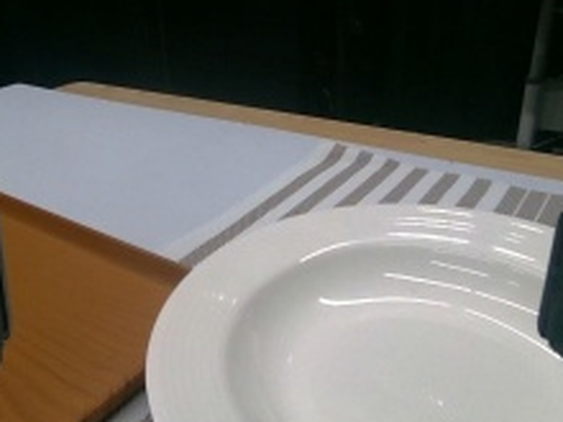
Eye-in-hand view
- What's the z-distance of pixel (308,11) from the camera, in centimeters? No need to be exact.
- 175 cm
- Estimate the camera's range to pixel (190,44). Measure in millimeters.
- 1513 mm
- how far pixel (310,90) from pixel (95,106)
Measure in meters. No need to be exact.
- 1.31 m
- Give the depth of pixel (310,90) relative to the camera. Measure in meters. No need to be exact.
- 1.88 m
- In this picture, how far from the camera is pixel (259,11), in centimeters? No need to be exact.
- 165 cm
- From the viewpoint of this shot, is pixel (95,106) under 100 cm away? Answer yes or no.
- Yes
